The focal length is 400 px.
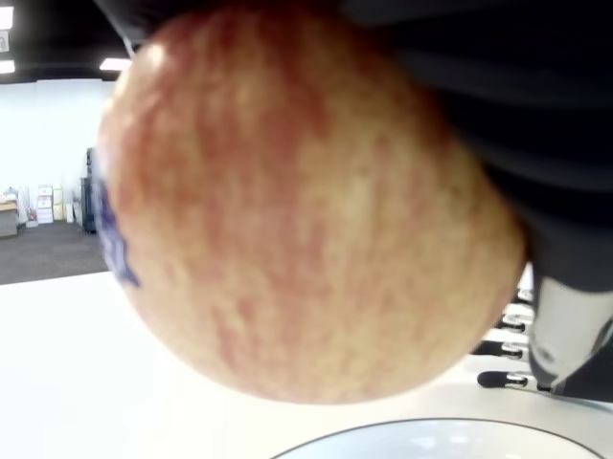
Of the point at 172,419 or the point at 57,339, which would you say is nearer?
the point at 172,419

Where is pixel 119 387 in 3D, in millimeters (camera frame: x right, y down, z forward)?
(-141, 120, 260)

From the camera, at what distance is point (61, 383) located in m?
0.247

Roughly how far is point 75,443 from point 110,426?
0.106 feet

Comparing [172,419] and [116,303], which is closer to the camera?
[172,419]

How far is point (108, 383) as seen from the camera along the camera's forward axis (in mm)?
263

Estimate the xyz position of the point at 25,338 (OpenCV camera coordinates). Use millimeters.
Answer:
(-283, 109, 309)

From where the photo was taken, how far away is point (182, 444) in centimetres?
20.5

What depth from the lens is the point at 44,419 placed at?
19.6cm

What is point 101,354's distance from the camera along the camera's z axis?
0.309 meters

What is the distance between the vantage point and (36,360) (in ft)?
0.891

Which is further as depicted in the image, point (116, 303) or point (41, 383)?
point (116, 303)

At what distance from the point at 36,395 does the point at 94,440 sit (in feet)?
0.258

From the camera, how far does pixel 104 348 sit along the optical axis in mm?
322

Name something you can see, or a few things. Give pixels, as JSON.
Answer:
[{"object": "apple", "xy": [306, 211]}, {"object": "bluish sticker", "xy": [113, 240]}]

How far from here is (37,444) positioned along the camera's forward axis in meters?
0.168

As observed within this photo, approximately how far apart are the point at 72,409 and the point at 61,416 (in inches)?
0.47

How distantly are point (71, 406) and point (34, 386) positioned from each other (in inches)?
1.94
